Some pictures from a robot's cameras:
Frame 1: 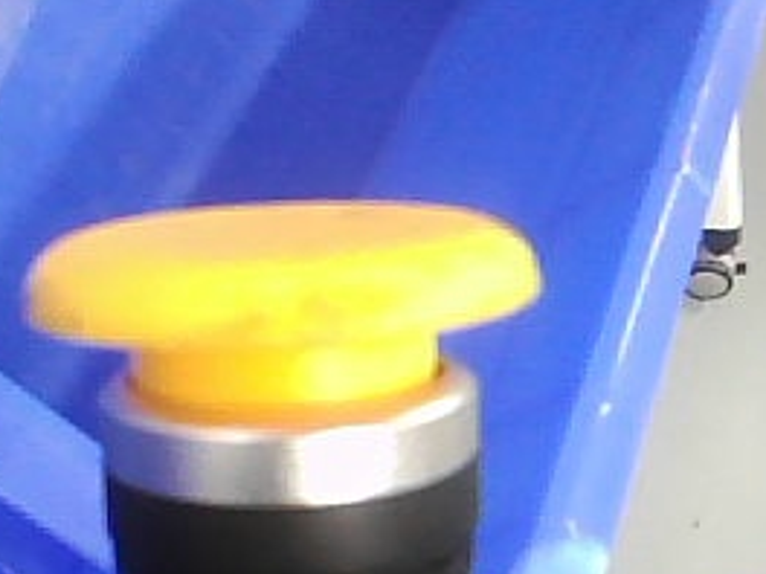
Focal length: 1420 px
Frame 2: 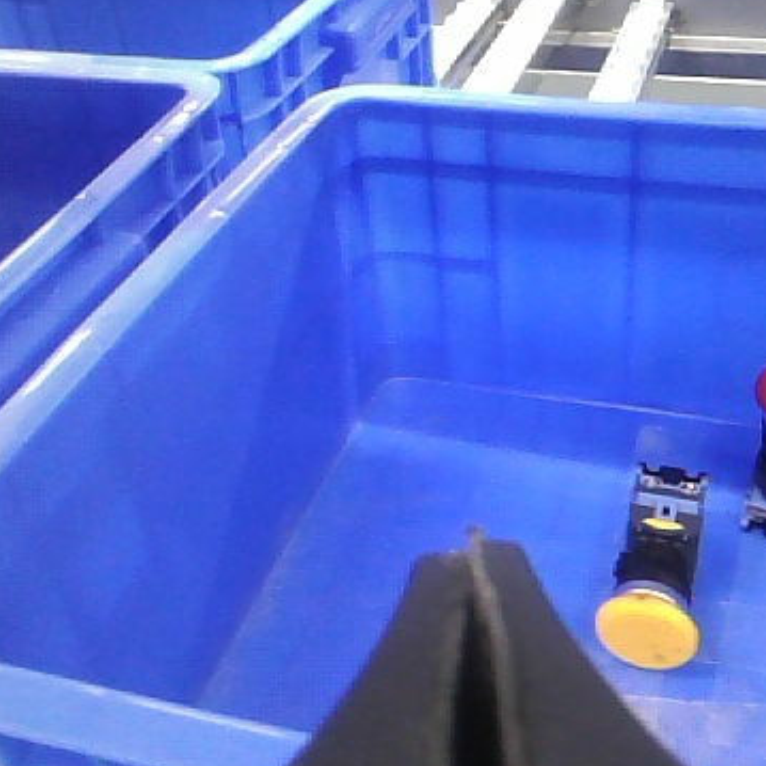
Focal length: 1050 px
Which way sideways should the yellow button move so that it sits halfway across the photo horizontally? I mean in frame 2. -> left
